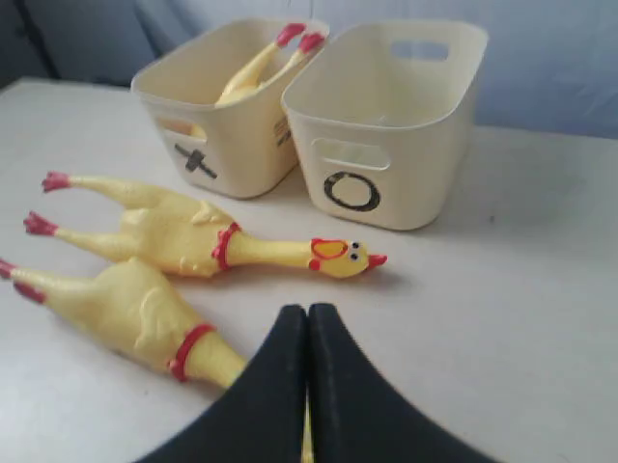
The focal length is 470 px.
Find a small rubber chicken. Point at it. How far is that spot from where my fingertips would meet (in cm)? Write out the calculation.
Where the fingertips would meet: pixel (305, 337), depth ≈ 12.0 cm
Small rubber chicken: pixel (179, 233), depth ≈ 48.2 cm
Ahead = object depth − fingertip depth = 48.2 − 12.0 = 36.2 cm
Right of the fingertips ≈ -12.9 cm
Down from the fingertips ≈ -0.9 cm
Distance = √(ahead² + right² + down²) = √(36.2² + (-12.9)² + (-0.9)²) = 38.4 cm
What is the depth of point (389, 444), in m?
0.062
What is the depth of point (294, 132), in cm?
48.3
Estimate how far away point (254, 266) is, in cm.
51.3
